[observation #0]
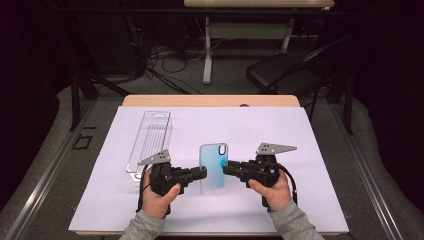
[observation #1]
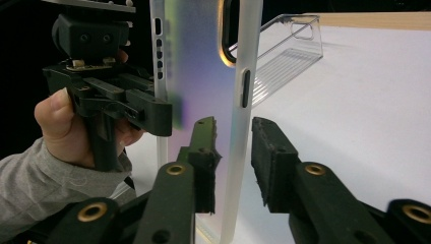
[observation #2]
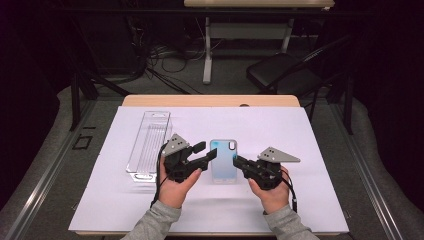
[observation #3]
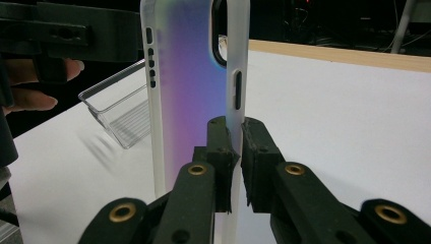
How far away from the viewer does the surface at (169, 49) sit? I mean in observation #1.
14 cm from the camera.
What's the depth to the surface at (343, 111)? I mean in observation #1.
Depth: 29 cm.
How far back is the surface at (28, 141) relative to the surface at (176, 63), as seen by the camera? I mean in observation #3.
Close to 29 cm.
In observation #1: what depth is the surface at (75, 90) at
Estimated at 15 cm.
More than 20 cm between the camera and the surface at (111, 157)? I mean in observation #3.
yes
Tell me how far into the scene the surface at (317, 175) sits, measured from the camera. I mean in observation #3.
Its depth is about 23 cm.
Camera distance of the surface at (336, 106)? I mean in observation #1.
I'd estimate 30 cm.
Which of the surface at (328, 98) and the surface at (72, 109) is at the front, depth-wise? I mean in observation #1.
the surface at (72, 109)
